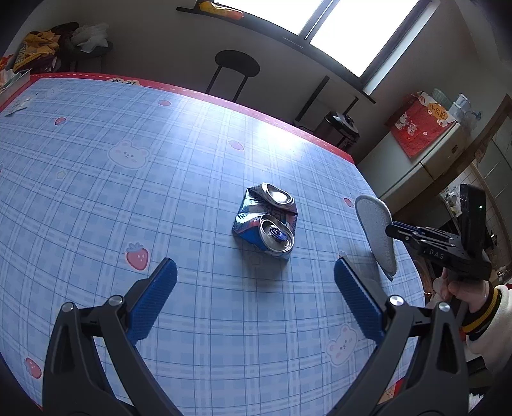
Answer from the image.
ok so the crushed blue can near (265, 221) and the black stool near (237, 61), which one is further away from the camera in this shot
It would be the black stool.
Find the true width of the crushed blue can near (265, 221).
About 8.6 cm.
